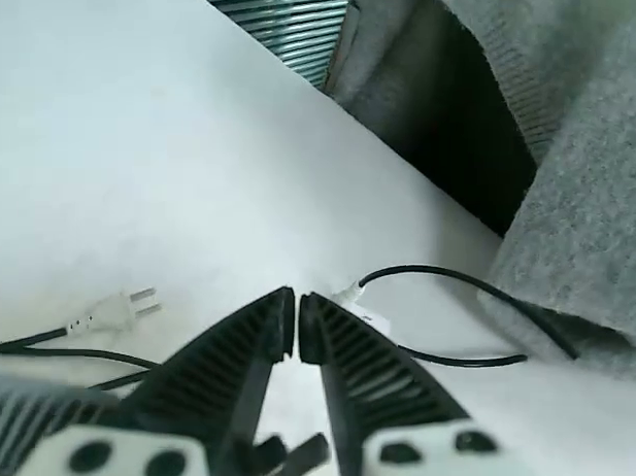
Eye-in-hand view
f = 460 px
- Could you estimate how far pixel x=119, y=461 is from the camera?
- 6.9cm
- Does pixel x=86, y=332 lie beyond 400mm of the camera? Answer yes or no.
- No
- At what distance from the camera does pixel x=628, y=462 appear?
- 31.6cm
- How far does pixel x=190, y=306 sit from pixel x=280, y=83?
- 27.4cm
